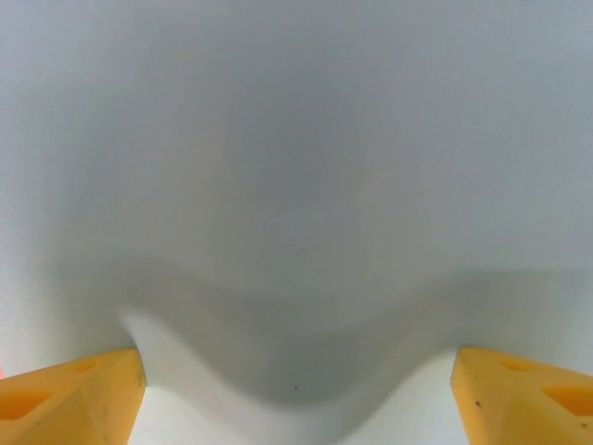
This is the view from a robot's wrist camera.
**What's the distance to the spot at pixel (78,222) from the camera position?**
Approximately 7.5 centimeters.

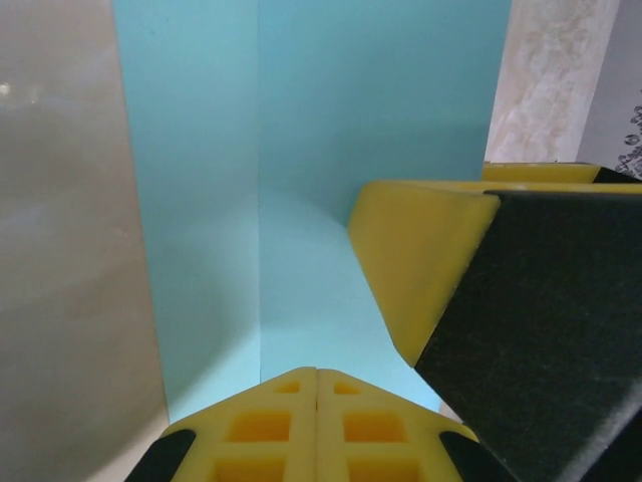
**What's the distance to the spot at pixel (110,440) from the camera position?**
Approximately 8.0 centimeters.

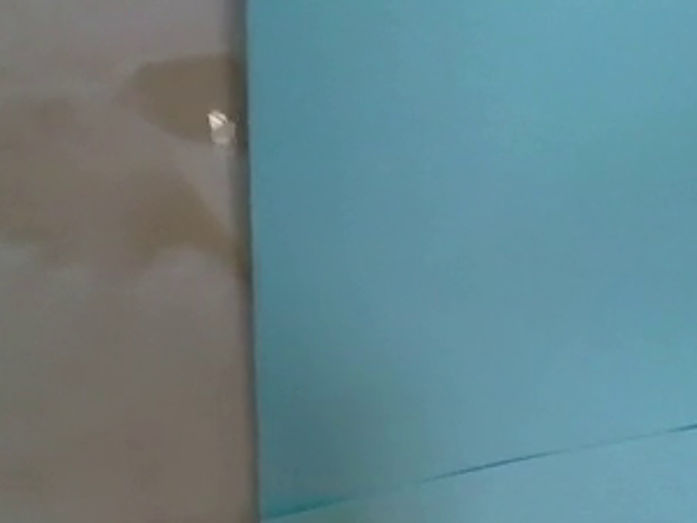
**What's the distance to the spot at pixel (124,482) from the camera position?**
Approximately 8.1 centimeters.

